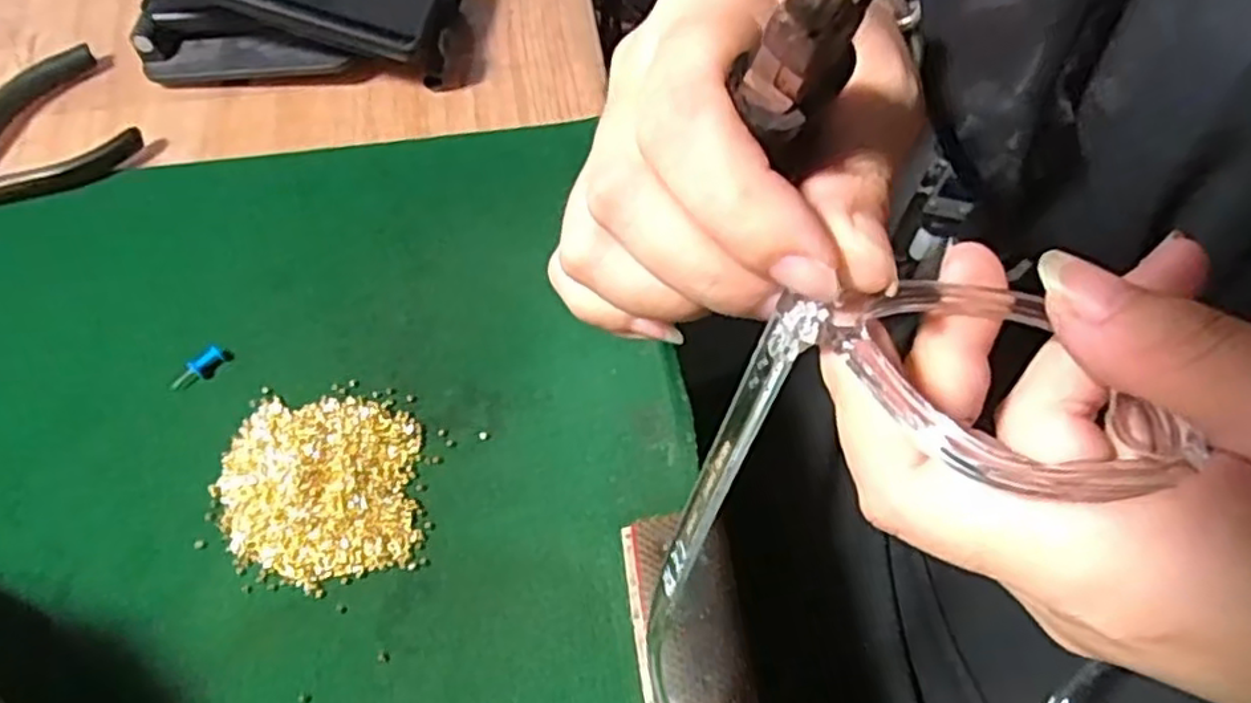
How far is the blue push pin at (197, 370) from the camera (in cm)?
31.2
